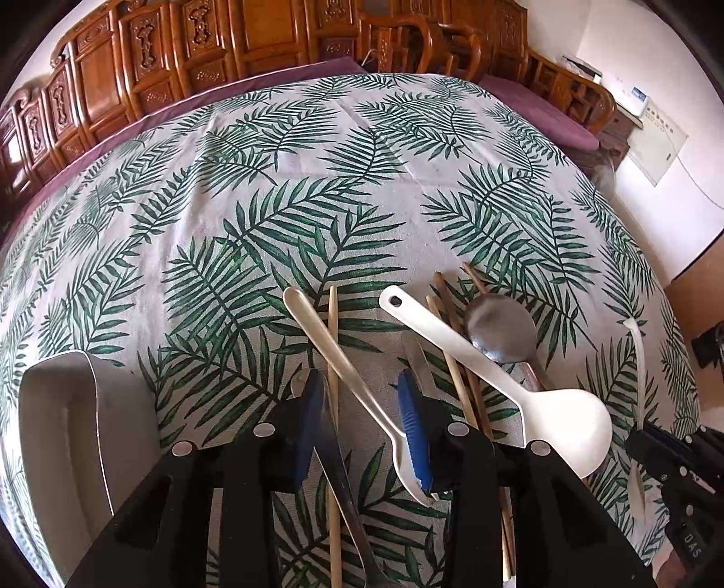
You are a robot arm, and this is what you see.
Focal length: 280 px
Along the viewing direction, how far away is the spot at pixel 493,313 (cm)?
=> about 16.3 cm
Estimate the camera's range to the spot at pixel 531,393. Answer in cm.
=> about 13.0 cm
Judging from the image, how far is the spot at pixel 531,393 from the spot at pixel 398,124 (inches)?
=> about 12.1 in
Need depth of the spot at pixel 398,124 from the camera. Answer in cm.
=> about 27.5 cm
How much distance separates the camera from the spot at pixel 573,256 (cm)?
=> about 19.8 cm
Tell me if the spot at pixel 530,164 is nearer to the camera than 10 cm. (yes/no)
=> no
